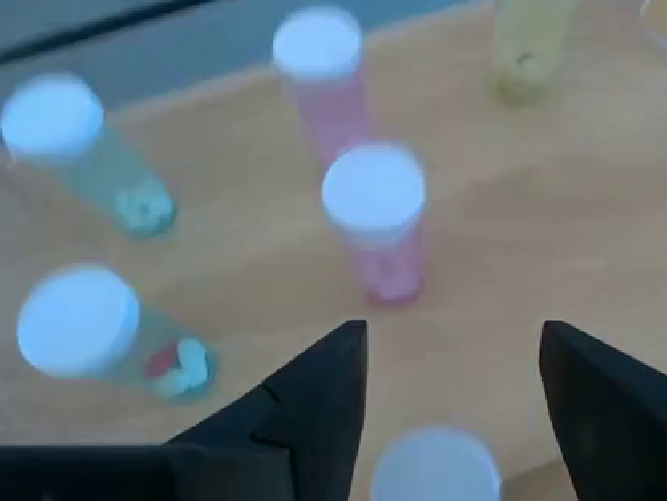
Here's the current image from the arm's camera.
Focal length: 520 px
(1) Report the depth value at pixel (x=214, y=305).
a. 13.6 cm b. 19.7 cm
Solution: b
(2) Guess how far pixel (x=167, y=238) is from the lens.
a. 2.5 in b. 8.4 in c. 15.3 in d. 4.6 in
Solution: b
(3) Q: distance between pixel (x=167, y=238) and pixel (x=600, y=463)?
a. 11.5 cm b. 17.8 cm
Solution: b
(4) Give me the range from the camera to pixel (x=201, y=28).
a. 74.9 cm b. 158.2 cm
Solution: b
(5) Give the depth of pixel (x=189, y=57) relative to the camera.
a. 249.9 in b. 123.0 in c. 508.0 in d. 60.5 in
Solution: d
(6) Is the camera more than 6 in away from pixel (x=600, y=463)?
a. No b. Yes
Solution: a
